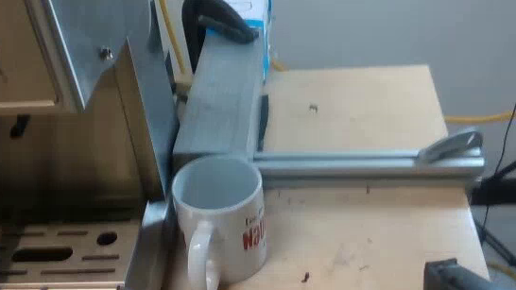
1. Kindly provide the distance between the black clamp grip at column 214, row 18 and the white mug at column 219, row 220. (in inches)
15.7 in
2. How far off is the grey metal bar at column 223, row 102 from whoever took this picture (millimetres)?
658 mm
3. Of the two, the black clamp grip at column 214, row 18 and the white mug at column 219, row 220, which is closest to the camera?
The white mug
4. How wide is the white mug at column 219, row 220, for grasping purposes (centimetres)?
7.6 cm
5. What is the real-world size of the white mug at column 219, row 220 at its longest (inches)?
4.8 in
